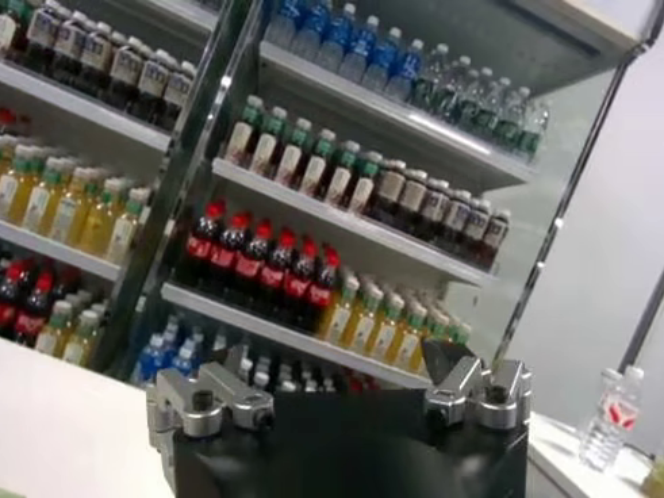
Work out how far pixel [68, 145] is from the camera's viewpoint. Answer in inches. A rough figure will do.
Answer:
Approximately 55 in.
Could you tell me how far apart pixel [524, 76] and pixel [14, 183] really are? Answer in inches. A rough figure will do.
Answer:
Straight line: 59 in.
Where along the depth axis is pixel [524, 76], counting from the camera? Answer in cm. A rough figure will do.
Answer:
Roughly 145 cm.
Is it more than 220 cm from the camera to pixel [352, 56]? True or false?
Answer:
False
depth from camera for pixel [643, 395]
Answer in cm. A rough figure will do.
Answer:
Looks like 204 cm.
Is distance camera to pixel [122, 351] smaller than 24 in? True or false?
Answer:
False
